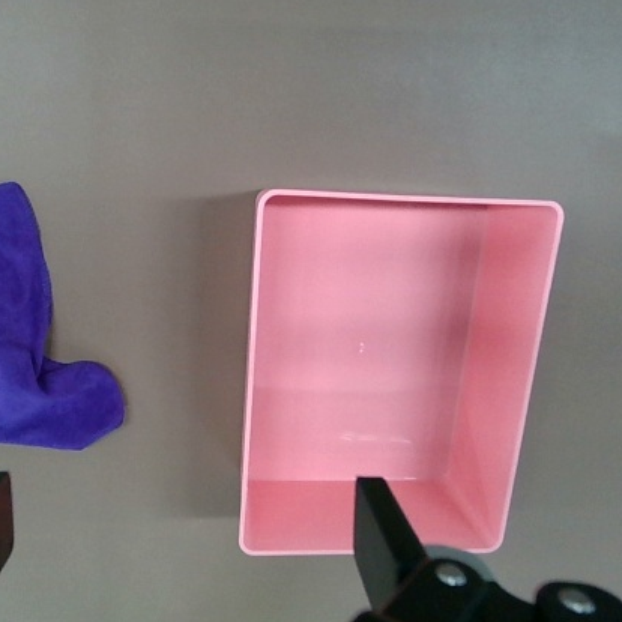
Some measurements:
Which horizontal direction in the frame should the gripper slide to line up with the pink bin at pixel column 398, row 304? right
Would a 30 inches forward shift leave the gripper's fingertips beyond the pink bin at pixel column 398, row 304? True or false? true
